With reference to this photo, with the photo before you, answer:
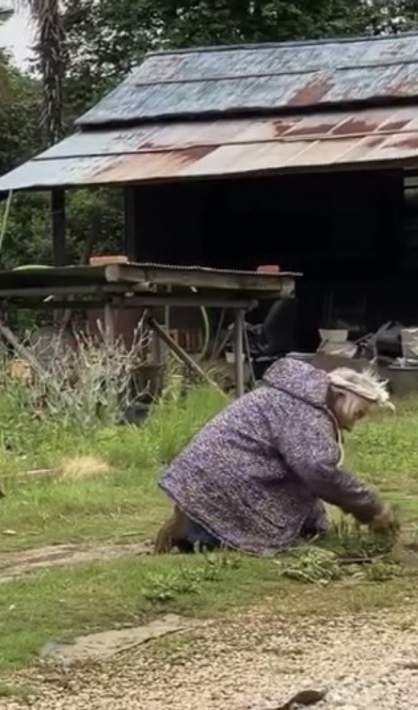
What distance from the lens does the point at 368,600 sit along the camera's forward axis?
657 centimetres

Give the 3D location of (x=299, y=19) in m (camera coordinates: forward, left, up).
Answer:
(28.72, -1.78, 6.61)

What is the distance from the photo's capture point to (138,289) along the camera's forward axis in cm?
1230

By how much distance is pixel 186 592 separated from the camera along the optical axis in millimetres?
6658

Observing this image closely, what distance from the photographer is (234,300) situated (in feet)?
45.5

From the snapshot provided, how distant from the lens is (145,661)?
18.5ft

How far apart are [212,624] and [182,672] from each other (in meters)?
0.72

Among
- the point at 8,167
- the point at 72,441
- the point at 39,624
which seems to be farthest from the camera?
the point at 8,167

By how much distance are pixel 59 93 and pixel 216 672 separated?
72.5 feet

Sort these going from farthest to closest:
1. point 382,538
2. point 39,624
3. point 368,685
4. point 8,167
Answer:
point 8,167
point 382,538
point 39,624
point 368,685

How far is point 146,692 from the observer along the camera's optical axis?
5234mm

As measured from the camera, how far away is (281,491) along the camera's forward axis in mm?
7449

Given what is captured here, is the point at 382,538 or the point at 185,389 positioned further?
the point at 185,389

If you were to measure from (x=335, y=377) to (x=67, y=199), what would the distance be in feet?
72.2

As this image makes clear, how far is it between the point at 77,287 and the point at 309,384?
5334 millimetres

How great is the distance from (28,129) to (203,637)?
26.2m

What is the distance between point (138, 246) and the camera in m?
20.0

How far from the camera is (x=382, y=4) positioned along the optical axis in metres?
31.4

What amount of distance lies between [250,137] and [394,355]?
362cm

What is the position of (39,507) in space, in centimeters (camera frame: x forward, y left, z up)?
(898, 105, -94)

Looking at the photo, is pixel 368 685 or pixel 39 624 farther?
pixel 39 624

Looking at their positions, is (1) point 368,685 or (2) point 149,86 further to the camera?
(2) point 149,86

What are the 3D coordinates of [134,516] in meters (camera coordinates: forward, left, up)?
(8.90, 0.45, -0.99)
